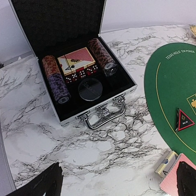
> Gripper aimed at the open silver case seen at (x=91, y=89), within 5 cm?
No
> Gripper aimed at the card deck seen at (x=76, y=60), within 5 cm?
No
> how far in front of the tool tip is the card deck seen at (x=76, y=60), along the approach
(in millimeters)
302 mm
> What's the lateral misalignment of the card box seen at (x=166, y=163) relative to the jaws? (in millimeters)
110 mm to the right
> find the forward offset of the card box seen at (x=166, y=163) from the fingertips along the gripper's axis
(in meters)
0.132 m
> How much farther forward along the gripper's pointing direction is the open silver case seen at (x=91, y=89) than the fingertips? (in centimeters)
25.6 cm
